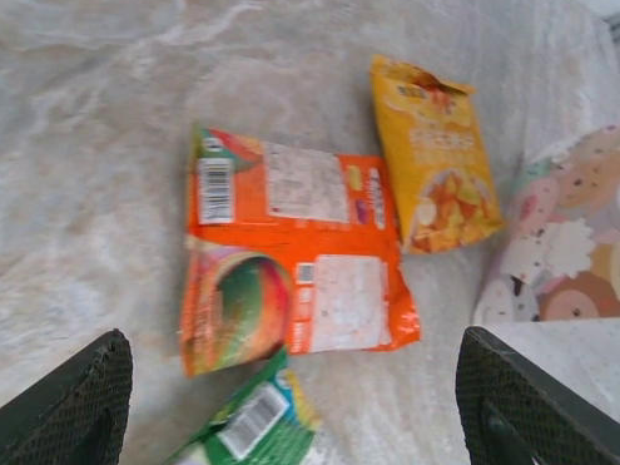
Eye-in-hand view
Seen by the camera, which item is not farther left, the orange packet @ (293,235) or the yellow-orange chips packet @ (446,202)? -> The yellow-orange chips packet
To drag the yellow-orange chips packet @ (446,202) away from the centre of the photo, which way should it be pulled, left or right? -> Right
